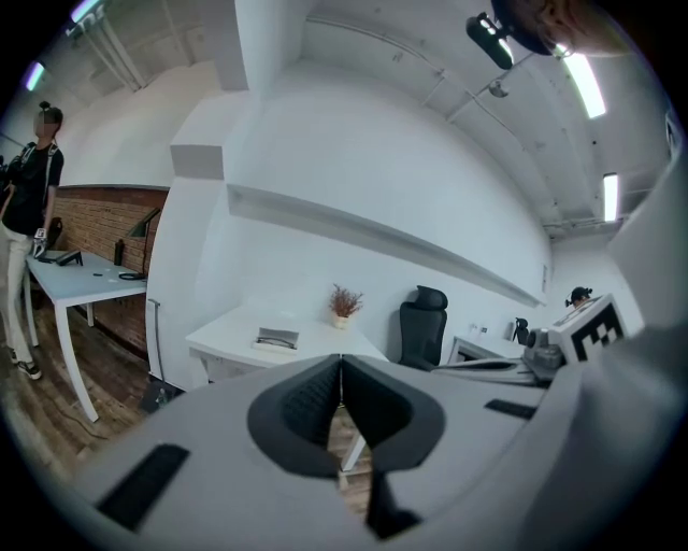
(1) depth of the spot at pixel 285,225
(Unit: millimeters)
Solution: 1019 millimeters
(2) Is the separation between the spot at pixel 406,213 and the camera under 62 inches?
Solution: yes
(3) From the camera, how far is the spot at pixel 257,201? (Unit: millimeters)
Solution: 967 millimeters
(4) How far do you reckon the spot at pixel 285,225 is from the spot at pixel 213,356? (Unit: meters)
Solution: 0.852 meters
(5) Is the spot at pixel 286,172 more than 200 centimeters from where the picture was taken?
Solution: no
